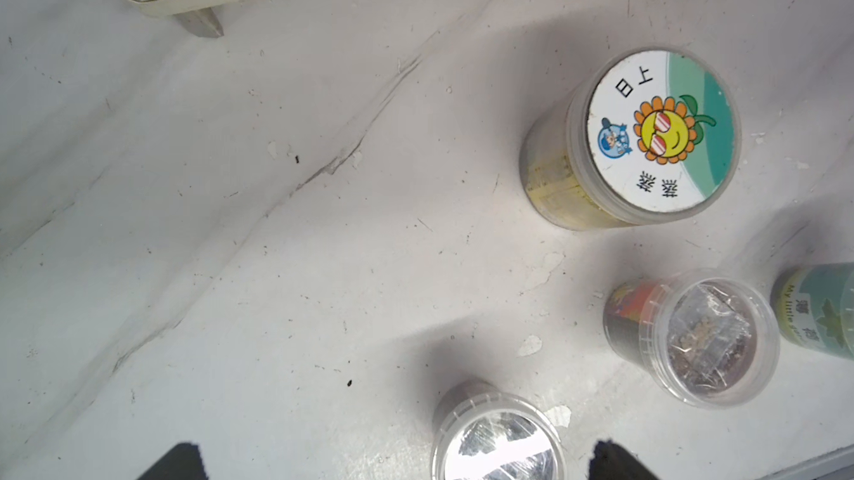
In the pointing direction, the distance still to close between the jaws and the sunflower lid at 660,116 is 0.146 m.
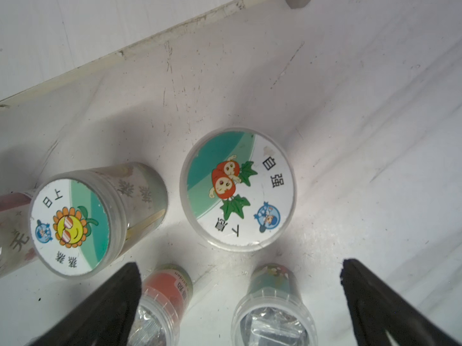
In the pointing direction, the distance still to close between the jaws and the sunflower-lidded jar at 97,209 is 0.069 m.
